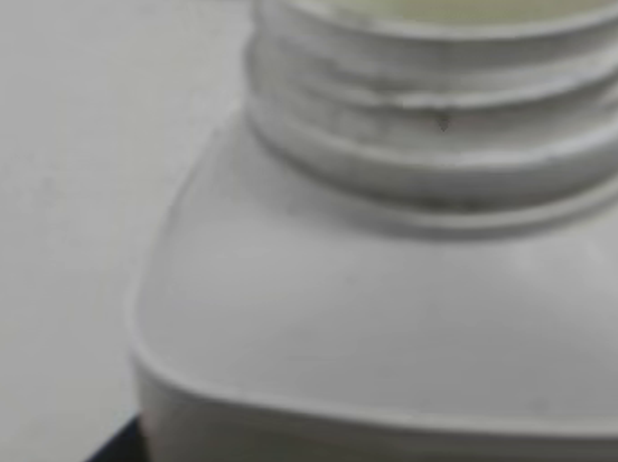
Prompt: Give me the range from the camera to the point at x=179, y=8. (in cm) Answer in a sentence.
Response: The camera is separated from the point at x=179, y=8 by 37.3 centimeters.

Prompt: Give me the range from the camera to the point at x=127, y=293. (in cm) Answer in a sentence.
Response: The camera is separated from the point at x=127, y=293 by 22.8 centimeters.

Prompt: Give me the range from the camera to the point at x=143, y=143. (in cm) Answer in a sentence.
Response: The camera is separated from the point at x=143, y=143 by 28.9 centimeters.

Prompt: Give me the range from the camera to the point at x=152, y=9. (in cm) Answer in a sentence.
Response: The camera is separated from the point at x=152, y=9 by 37.2 centimeters.

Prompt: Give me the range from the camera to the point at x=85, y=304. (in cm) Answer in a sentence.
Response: The camera is separated from the point at x=85, y=304 by 23.0 centimeters.

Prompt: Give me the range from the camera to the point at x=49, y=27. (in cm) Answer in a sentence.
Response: The camera is separated from the point at x=49, y=27 by 35.9 centimeters.

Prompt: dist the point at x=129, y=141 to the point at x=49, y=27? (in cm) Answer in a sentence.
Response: A string stretched from the point at x=129, y=141 to the point at x=49, y=27 would measure 9.8 centimeters.

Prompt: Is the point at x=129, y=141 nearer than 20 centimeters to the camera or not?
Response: No.

